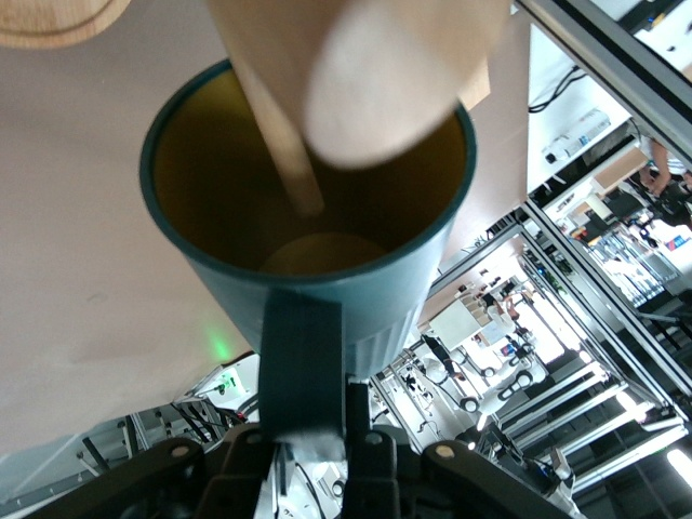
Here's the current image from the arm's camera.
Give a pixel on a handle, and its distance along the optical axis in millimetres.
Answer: (304, 350), 95 millimetres
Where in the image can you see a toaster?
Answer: can't see any toaster
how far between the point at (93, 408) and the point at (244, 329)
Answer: 945 millimetres
